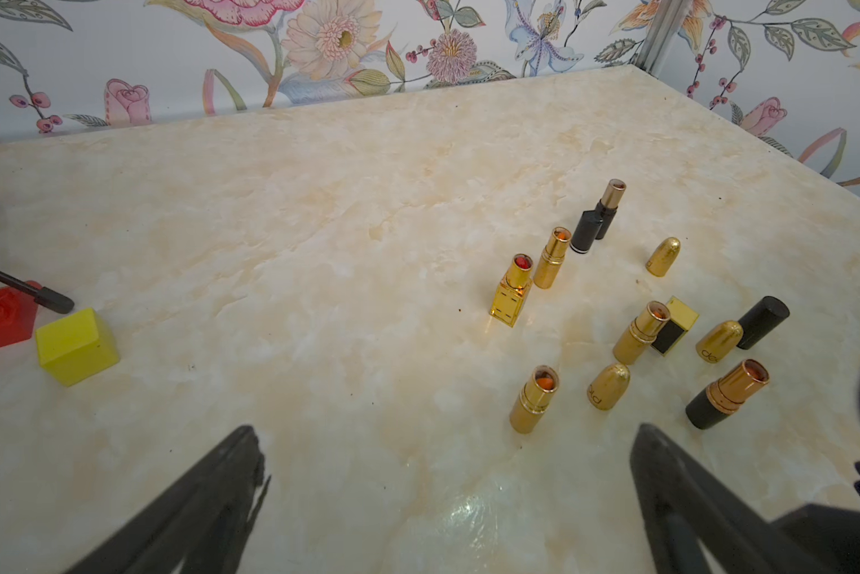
<question>Operator question: is the black cap at (766, 315) on the right of the gripper?</question>
<answer>yes</answer>
<question>The gold lipstick at (551, 259) left of the gripper?</question>
<answer>no</answer>
<question>how far ahead along the gripper direction is the gold lipstick at (551, 259)
[millimetres] Digits only.</question>
<answer>226</answer>
<question>Estimate how much forward motion is left before the fingertips come level with the black cap at (766, 315). [millimetres] Digits only.</question>
<answer>186</answer>
